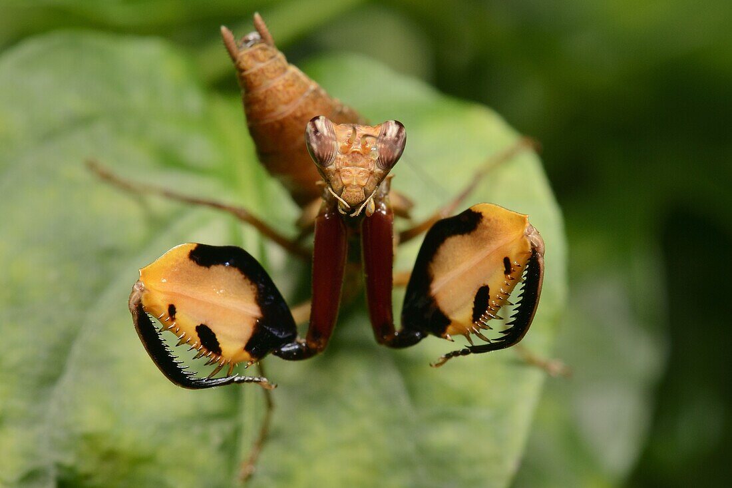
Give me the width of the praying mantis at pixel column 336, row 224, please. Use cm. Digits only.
1.8
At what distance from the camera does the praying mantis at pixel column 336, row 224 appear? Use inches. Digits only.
1.9
